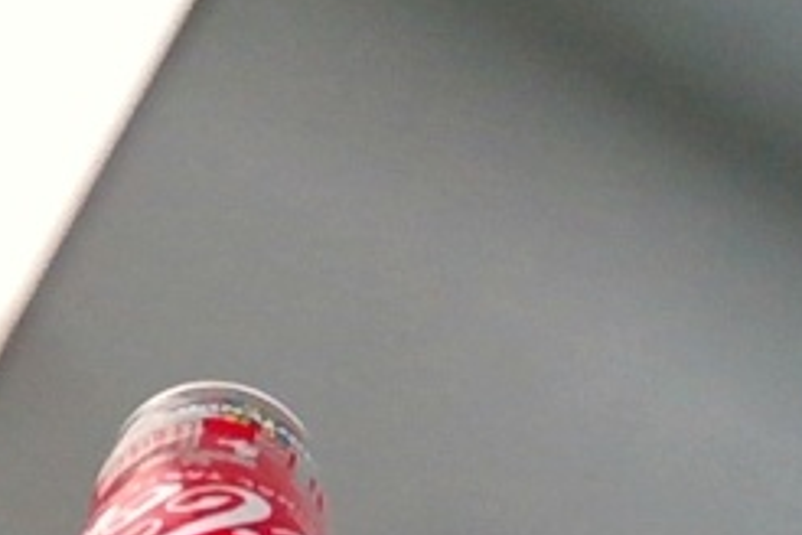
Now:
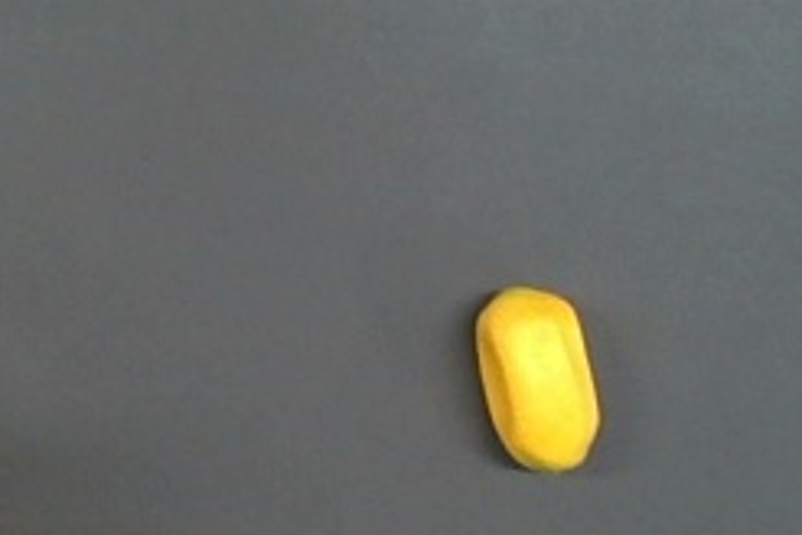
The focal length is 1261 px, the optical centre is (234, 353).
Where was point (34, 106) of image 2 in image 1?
[342, 417]
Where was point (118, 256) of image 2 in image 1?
out of view
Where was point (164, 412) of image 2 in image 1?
out of view
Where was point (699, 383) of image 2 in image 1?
out of view
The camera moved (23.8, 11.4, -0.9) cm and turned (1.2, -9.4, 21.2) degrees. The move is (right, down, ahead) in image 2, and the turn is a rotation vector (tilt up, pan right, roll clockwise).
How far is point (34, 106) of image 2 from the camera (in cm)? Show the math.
Same point in image 1: (342, 417)
Lens distortion: small
Corrected for the turn = (342, 417) rotated by (-1.2, 9.4, -21.2) degrees = (572, 362)
Disparity in x = 572 - 34 = 538 px
Pixels from centre = 572 - 234 = 338 px
Depth = (focal length × move right - pixels from centre × move ahead) / disparity = (1261 × 23.8 - 338 × (-0.9)) / 538 = (30011.8 - (-304.2)) / 538 = 30316 / 538 = 56.3 cm
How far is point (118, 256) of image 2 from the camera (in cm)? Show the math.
Same point in image 1: out of view, so can't triangulate
Depth ≈ 57.3 cm
